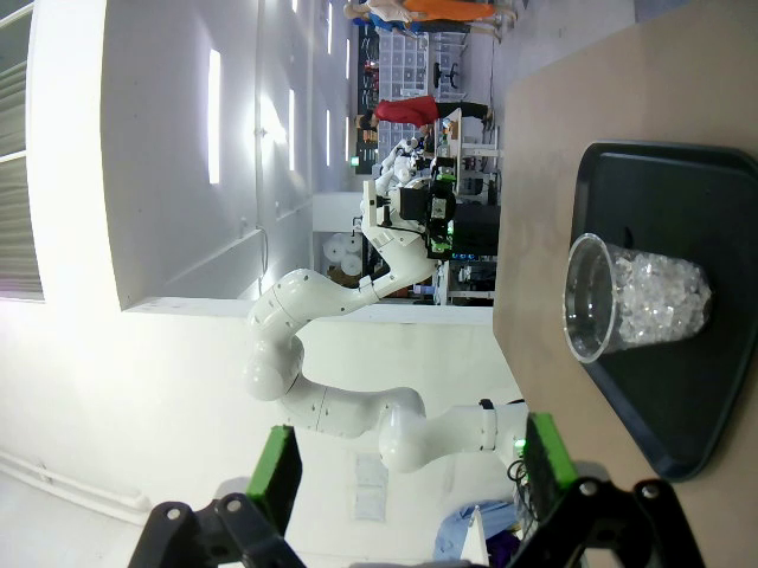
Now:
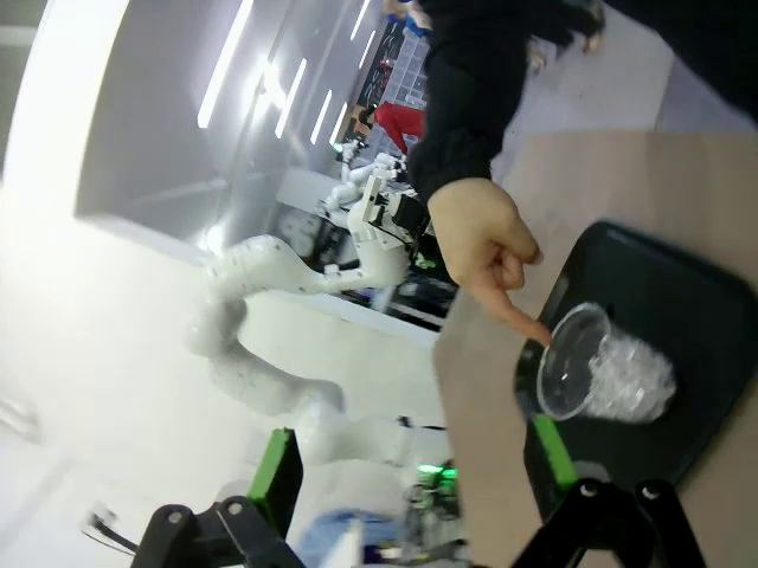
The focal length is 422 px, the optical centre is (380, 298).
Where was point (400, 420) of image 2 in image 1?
[481, 404]
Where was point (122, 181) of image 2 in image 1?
[157, 261]
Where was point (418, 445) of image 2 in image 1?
[505, 423]
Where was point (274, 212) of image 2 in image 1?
[315, 242]
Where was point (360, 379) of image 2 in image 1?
[440, 375]
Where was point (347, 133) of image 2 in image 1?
[358, 144]
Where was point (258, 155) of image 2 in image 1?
[280, 194]
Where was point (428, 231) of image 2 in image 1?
[434, 215]
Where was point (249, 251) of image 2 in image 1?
[281, 289]
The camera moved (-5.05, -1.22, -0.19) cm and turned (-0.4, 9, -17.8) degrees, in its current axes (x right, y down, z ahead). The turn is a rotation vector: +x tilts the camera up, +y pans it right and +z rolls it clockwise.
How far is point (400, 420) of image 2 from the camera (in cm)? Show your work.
In image 1: (481, 404)
Lens distortion: small
Without the rotation = (481, 404) rotated by (0.4, -9, 17.8) degrees = (378, 414)
Disparity in x = 378 - 400 = -22 px
Pixels from centre = 378 - 380 = -2 px
Depth = (focal length * move right - pixels from centre * move ahead) / disparity = (422 * (-5.05) - (-2) * (-0.19)) / (-22) = (-2131.1 - 0.38) / (-22) = -2131.48 / (-22) = 96.9 cm
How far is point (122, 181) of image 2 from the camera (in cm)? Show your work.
In image 1: (157, 261)
Lens distortion: too large to triangulate
Depth: about 207.4 cm
